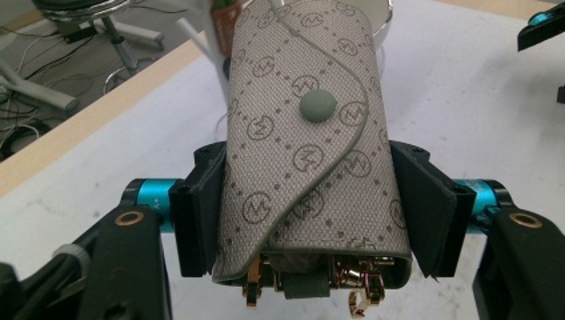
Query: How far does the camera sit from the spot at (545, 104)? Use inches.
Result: About 11.7 in
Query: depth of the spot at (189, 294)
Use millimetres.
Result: About 205 mm
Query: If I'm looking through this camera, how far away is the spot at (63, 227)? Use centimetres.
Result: About 24.4 cm
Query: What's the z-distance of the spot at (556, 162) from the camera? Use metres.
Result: About 0.255 m
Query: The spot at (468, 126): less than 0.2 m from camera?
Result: No
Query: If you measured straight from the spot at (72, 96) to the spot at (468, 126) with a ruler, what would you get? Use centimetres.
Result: About 164.1 cm
